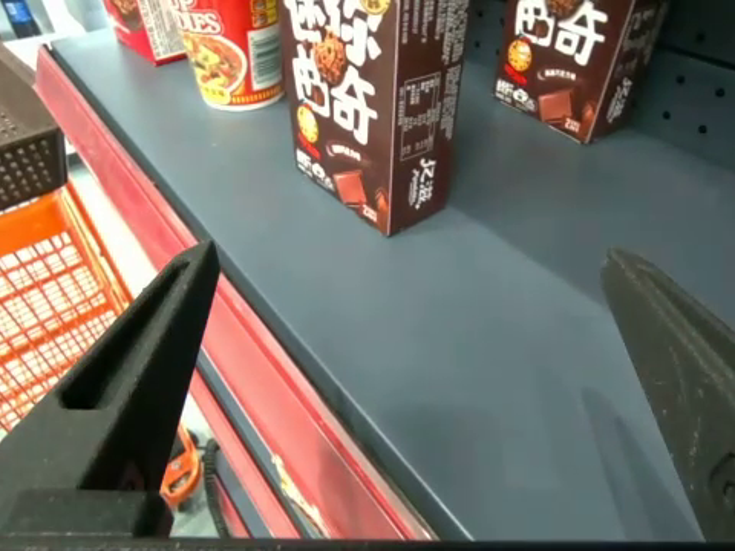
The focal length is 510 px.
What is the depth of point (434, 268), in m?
0.273
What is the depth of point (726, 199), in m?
0.314
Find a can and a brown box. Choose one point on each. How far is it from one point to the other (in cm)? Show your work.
Can: at (228, 28), depth ≈ 34.8 cm
Brown box: at (579, 43), depth ≈ 32.8 cm
Difference across the image ≈ 23.4 cm
Depth difference = 34.8 - 32.8 = 2.0 cm
Distance = √(difference across the image² + depth difference²) = √(23.4² + 2.0²) = 23.5 cm
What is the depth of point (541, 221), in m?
0.300
